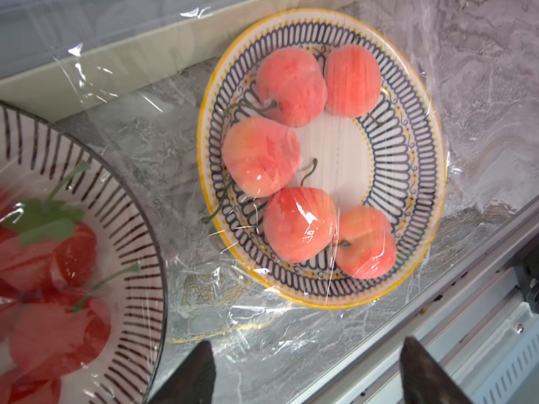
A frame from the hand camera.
<question>From the wrist camera, does the plate @ [378, 153] show up left or right of the gripper?</question>
<answer>Right</answer>
<question>After a 14 centimetres push forward along its pointing axis, is the end effector still shy of the plastic wrap @ [470, 39]? Return a boolean.</question>
<answer>True</answer>
<question>How much farther forward along the approach axis is the plate @ [378, 153] than the fingertips? Write numbers in words.</question>
<answer>Eighteen centimetres</answer>
<question>how much do we shift the wrist sideways to center the fingers on the plastic wrap @ [470, 39]
Write numbers in words.</question>
<answer>Nineteen centimetres to the right</answer>
<question>which way in the cam pic up or down so the jaws face the plastic wrap @ [470, 39]</question>
<answer>Up</answer>
